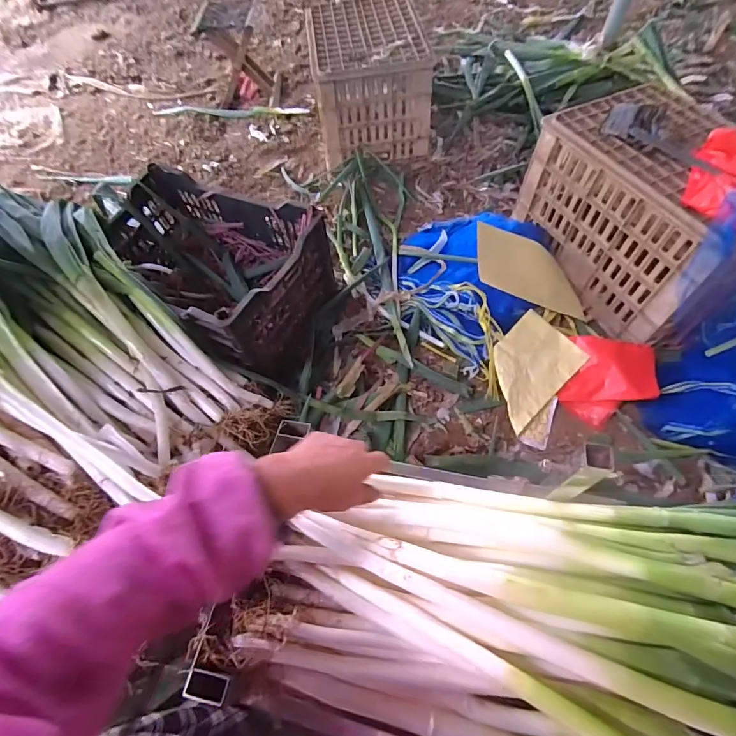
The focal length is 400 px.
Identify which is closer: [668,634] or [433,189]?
[668,634]

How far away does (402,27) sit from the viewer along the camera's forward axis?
1.15 m

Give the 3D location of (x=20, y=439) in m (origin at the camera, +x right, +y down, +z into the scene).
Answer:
(-0.522, 0.108, 0.598)

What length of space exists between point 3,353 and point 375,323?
705 millimetres

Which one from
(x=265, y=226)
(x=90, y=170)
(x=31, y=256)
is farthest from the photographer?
(x=90, y=170)

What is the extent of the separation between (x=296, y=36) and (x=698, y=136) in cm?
170.5

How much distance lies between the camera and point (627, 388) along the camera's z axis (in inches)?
31.51

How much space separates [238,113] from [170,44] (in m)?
0.72

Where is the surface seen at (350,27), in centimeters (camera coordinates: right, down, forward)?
(-5.2, -100.5, 117.5)

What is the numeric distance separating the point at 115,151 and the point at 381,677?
5.781ft

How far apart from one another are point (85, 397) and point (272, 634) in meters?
0.49

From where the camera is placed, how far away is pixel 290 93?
157.0 cm

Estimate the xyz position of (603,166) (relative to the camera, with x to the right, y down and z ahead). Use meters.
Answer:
(0.463, -0.397, 0.784)

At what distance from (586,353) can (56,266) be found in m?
1.06

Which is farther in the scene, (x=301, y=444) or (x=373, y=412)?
(x=373, y=412)

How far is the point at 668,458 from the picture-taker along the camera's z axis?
0.77 metres

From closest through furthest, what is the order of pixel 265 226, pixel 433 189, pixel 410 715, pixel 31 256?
pixel 410 715
pixel 31 256
pixel 265 226
pixel 433 189

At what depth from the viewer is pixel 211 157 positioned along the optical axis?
4.488 feet

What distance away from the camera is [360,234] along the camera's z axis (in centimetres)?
113.4

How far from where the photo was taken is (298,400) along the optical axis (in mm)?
826

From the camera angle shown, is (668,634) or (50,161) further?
(50,161)

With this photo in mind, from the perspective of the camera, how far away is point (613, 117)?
0.82m

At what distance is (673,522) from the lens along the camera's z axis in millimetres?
416
